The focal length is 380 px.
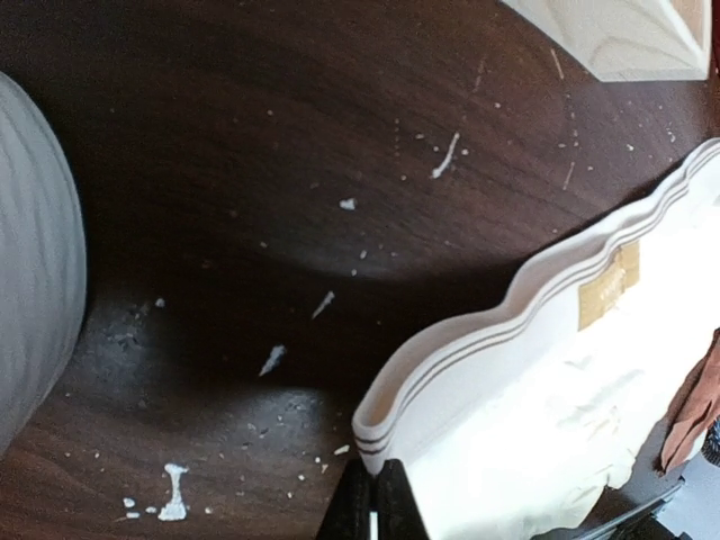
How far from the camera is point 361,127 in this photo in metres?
0.10

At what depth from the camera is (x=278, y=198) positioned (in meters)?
0.10

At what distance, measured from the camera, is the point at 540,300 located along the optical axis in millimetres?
129

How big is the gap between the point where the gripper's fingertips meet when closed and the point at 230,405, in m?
0.05

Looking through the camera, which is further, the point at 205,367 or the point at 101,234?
the point at 205,367

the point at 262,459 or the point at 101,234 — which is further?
the point at 262,459

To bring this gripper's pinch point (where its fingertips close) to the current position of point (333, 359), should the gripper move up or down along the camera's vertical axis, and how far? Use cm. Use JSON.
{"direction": "up", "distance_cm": 2.8}

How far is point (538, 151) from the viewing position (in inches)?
4.77

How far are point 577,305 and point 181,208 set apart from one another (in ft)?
0.49

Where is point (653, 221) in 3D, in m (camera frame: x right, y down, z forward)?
(0.145, -0.031, 0.156)

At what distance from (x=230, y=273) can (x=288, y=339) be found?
2.6cm

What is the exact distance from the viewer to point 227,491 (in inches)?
4.54

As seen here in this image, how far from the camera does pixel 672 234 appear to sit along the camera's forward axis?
0.17 meters

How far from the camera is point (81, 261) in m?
0.07

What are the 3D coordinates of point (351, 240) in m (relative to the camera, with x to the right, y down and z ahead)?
(-0.005, -0.011, 0.106)

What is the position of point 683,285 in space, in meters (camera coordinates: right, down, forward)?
(0.209, 0.003, 0.194)

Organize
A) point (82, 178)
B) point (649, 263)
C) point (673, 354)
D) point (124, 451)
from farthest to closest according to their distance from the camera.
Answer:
point (673, 354), point (649, 263), point (124, 451), point (82, 178)

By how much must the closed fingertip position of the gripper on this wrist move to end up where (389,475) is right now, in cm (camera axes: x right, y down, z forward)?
(0.4, -0.7, -1.2)

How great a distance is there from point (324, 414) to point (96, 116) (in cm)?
11.1

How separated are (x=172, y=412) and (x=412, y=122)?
11.2 centimetres

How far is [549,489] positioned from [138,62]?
0.927 ft

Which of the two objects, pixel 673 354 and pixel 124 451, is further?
pixel 673 354

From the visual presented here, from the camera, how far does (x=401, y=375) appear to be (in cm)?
10.3

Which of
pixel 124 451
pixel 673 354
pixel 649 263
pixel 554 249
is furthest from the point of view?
pixel 673 354

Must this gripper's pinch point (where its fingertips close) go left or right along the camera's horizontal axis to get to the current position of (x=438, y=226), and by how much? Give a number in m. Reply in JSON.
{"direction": "right", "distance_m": 0.020}

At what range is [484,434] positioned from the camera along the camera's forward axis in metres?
0.15

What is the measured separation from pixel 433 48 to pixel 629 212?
121 millimetres
